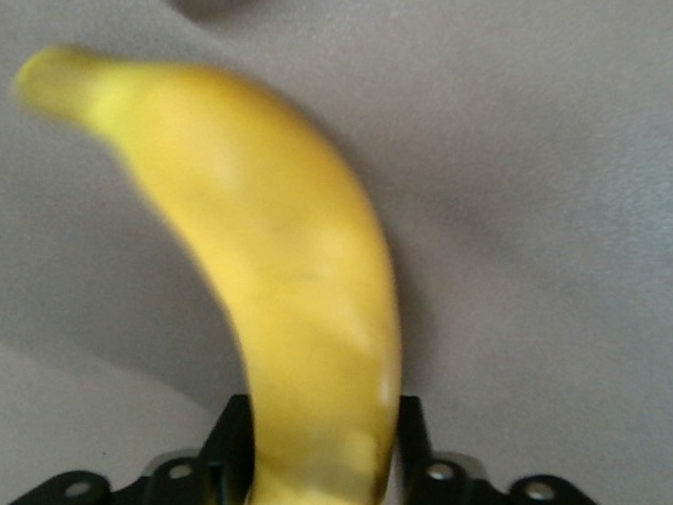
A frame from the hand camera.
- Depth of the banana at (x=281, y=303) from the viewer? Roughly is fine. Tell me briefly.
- 0.12 meters from the camera.
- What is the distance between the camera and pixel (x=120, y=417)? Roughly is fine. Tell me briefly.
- 0.18 meters, roughly.
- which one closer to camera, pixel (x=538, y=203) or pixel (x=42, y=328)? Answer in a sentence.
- Pixel (x=538, y=203) is closer to the camera.
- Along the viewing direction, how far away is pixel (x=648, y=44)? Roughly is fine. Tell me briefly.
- Roughly 0.12 meters.
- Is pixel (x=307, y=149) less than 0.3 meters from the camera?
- yes
